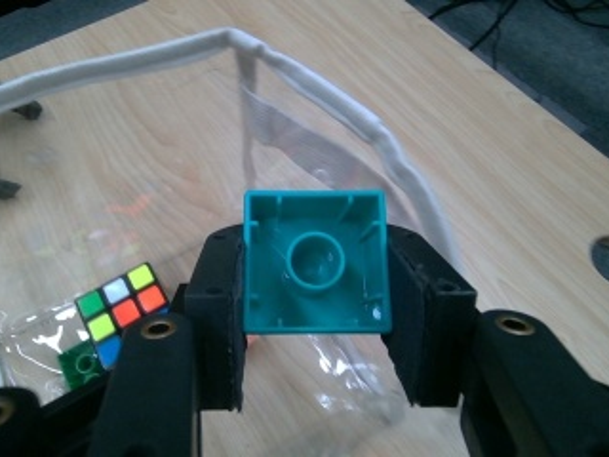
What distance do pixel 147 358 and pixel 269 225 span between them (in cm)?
5.3

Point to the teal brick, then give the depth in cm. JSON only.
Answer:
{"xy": [314, 261], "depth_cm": 10.3}

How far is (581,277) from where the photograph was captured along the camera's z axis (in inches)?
14.24

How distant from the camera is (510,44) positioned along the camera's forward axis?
57.40 inches

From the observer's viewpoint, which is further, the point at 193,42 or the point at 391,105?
the point at 391,105

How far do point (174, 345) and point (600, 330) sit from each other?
1.250 ft

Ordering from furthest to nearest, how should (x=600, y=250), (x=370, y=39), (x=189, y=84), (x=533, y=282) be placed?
1. (x=370, y=39)
2. (x=189, y=84)
3. (x=600, y=250)
4. (x=533, y=282)

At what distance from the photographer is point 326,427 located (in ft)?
0.96

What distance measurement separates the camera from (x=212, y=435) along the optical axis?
0.29 meters

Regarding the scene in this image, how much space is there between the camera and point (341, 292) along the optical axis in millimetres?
99

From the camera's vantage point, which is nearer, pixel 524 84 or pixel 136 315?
pixel 136 315

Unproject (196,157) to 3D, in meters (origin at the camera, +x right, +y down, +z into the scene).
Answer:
(-0.105, -0.069, 0.394)

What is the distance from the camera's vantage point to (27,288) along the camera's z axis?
0.32 metres

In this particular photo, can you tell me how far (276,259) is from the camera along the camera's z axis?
102mm

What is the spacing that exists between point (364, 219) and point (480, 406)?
5.0 centimetres

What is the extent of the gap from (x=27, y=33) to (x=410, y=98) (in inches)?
62.54

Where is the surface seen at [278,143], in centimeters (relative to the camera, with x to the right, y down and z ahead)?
(-1.4, -4.4, 21.6)

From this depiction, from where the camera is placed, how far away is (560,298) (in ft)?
1.15
